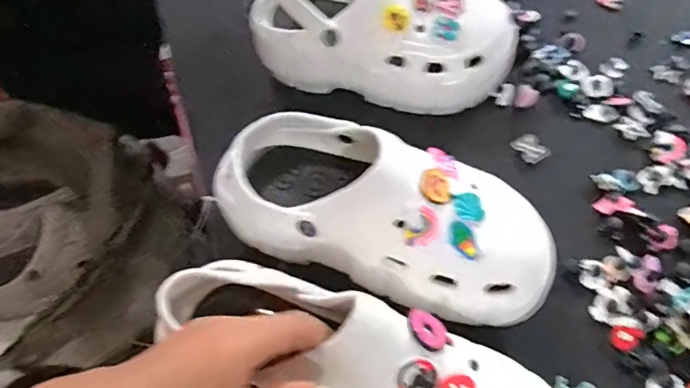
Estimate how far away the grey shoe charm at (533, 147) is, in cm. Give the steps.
Endpoints: (519, 136), (541, 162)
Physical size ≈ 3.2 cm
Apparent size = √((541 − 519)² + (162 − 136)²) = 34 px
Focal length ≈ 510 px
Depth = focal length × physical size ÷ apparent size = 510 × 3.2 ÷ 34 = 48.0 cm
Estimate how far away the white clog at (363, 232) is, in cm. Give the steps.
Endpoints: (222, 155), (554, 278)
Physical size ≈ 27.1 cm
Apparent size = √((554 − 222)² + (278 − 155)²) = 354 px
Depth = focal length × physical size ÷ apparent size = 510 × 27.1 ÷ 354 = 39.0 cm
